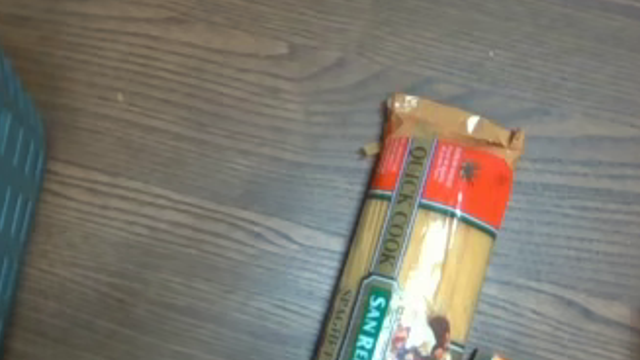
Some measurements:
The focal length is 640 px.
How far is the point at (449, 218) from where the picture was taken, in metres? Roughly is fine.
0.39

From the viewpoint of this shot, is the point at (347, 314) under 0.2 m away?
No.

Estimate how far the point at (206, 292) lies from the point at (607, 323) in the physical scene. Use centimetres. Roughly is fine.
26

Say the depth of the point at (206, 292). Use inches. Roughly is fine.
16

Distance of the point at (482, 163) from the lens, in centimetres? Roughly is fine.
41

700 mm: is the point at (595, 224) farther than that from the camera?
No.

